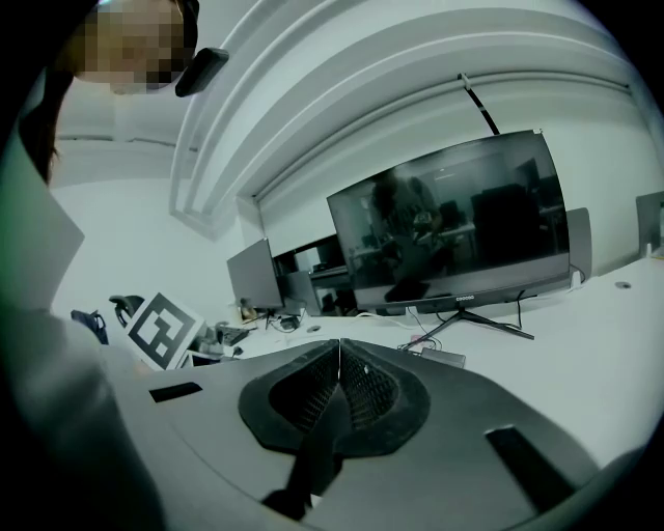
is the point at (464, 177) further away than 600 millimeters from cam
No.
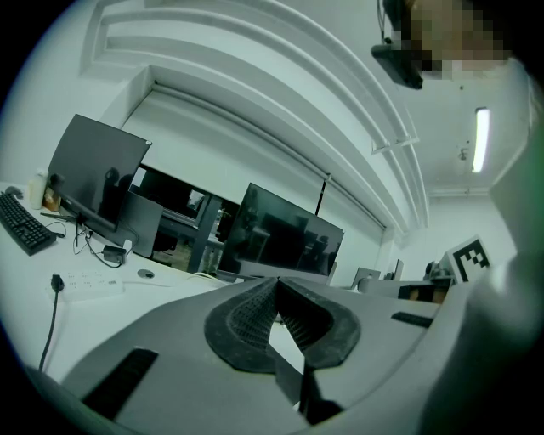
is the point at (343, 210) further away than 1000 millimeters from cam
Yes.
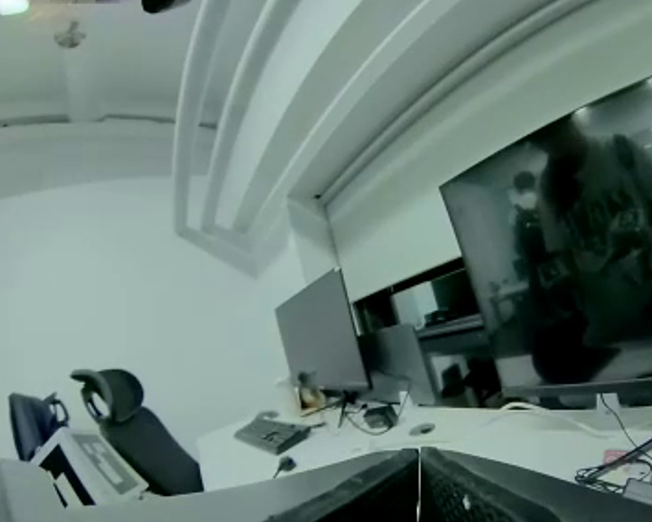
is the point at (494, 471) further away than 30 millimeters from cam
Yes.
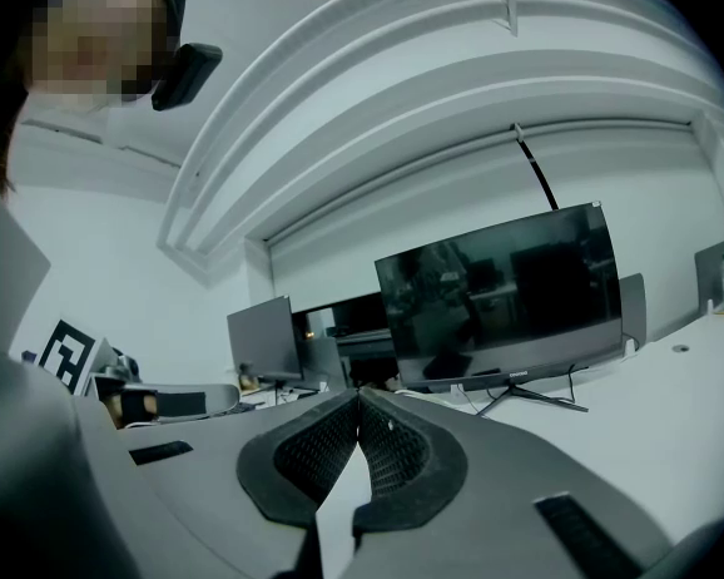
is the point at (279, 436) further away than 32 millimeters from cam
Yes.
